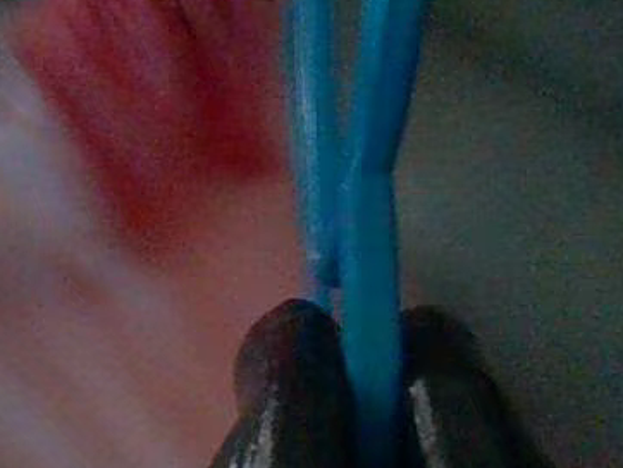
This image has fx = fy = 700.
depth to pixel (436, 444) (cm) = 6.5
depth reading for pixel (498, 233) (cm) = 43.0
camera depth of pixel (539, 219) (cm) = 42.4
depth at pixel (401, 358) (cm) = 7.3
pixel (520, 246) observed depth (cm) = 41.9
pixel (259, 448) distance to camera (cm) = 6.0
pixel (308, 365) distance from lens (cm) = 7.0
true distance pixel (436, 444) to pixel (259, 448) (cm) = 1.7
